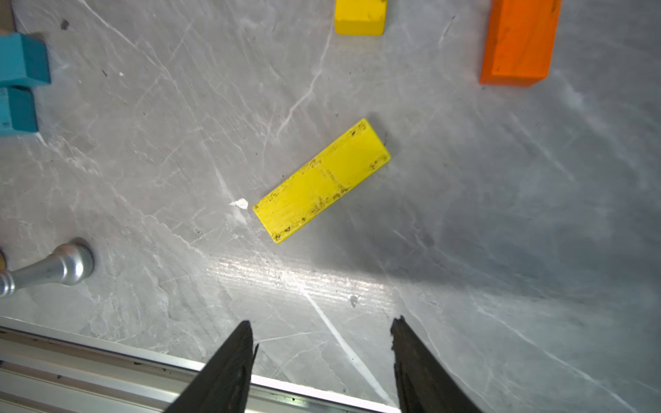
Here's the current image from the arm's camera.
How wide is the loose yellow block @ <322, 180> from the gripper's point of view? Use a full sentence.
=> From the image, the width of the loose yellow block @ <322, 180> is estimated at 2.9 cm.
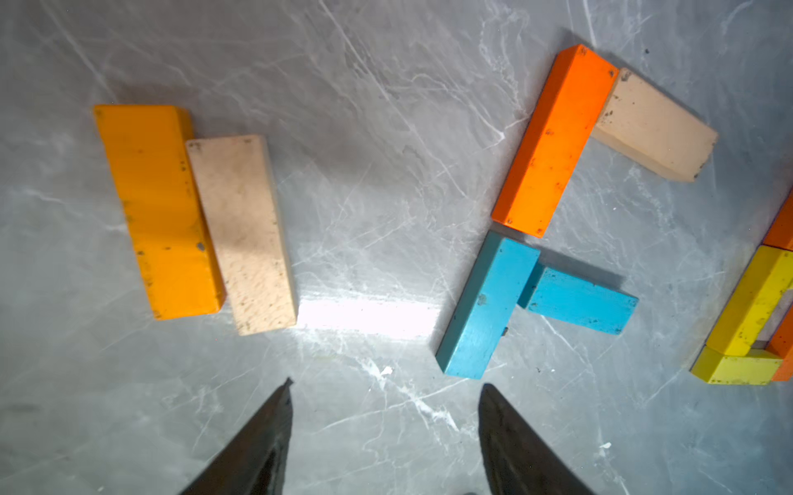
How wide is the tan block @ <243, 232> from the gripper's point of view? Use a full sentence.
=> From the image, the width of the tan block @ <243, 232> is estimated at 3.1 cm.
